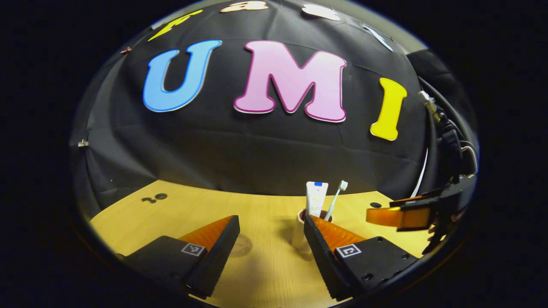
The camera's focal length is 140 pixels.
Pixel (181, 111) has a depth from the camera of 34.6 cm.
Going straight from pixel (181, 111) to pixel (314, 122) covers 43.0 cm.
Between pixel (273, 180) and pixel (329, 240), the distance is 39.3 cm.
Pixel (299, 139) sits 42.3 cm from the camera.
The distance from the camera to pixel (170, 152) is 40.4 cm.
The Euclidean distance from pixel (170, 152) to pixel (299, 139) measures 46.5 cm.
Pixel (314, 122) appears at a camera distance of 40.5 cm.
